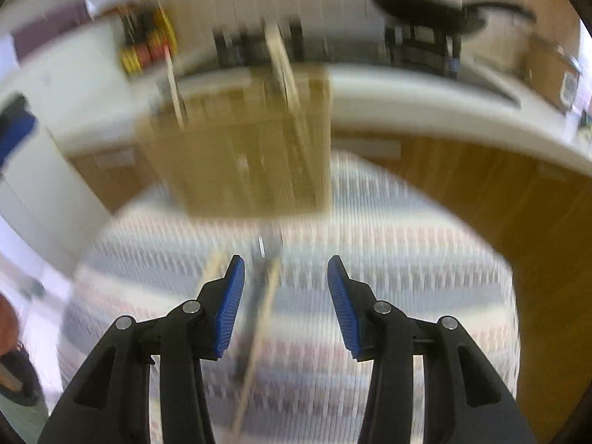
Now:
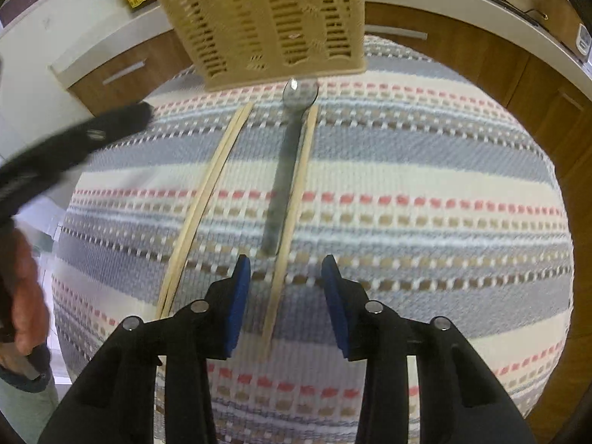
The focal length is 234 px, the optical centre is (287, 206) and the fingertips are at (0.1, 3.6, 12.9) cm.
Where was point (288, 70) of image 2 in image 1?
[257, 214]
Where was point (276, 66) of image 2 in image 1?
[247, 210]
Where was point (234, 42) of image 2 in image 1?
[210, 187]
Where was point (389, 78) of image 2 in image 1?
[351, 220]
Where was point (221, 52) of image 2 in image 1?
[199, 193]
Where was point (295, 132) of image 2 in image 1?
[259, 285]
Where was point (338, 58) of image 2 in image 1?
[303, 201]
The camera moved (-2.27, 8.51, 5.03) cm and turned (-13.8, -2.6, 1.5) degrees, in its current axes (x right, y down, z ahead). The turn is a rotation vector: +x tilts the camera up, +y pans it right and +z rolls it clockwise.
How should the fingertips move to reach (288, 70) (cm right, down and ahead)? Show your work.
Match in image 1: (257, 214)
Lens distortion: too large to triangulate
Estimated depth ≈ 21.2 cm
Right of the camera ≈ 0.1 cm
Down from the camera ≈ -13.9 cm
Offset = (right, down, depth) - fingertips = (0.1, -13.9, 21.2) - (0.1, 3.6, 12.9) = (0.0, -17.5, 8.3) cm
If I closed now, would that point be between the fingertips? no
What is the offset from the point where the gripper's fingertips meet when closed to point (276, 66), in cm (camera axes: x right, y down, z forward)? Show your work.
Match in image 1: (247, 210)
Lens distortion: too large to triangulate
Estimated depth ≈ 20.8 cm
Right of the camera ≈ -1.2 cm
Down from the camera ≈ -14.2 cm
Offset = (right, down, depth) - fingertips = (-1.2, -14.2, 20.8) - (0.1, 3.6, 12.9) = (-1.3, -17.8, 7.9) cm
If I closed now, would that point be between the fingertips? no
